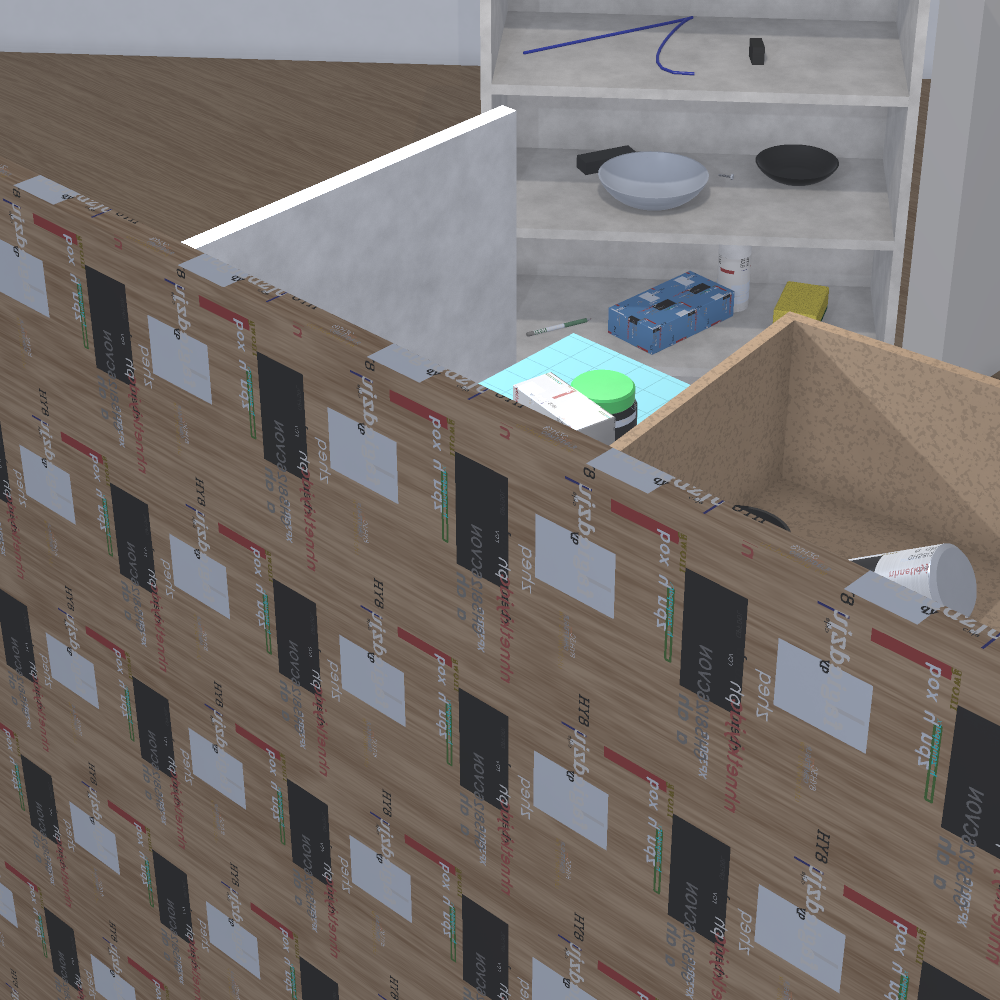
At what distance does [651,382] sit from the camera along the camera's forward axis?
7.427ft

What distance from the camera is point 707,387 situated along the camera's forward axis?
6.306 feet

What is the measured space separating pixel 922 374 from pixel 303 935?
0.789 meters

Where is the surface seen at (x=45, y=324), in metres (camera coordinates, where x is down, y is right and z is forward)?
(-0.109, -0.283, 1.404)

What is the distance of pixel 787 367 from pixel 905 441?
0.414ft

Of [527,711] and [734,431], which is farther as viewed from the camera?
[734,431]

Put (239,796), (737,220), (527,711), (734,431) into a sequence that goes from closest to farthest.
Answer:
1. (527,711)
2. (239,796)
3. (734,431)
4. (737,220)

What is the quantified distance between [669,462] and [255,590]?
2.066ft

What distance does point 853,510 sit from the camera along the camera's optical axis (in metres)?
2.062

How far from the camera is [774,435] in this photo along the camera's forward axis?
6.772 feet

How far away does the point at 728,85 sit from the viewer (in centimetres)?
337.4

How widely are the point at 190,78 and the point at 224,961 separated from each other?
3.943 metres

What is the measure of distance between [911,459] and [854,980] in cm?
95.3

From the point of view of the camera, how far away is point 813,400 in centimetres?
204.5

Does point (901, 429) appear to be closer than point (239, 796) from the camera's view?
No

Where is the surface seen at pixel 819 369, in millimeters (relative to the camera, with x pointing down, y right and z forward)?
(-117, 286, 2025)

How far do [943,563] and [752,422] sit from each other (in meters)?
0.276

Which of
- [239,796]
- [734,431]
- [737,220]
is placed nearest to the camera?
[239,796]

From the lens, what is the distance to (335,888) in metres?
1.437

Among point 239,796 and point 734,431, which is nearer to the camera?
point 239,796

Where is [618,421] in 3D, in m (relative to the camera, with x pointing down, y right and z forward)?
(-0.068, 0.103, 1.963)

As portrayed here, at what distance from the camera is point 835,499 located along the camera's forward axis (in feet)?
6.816

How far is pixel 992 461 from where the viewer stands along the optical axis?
195.5cm
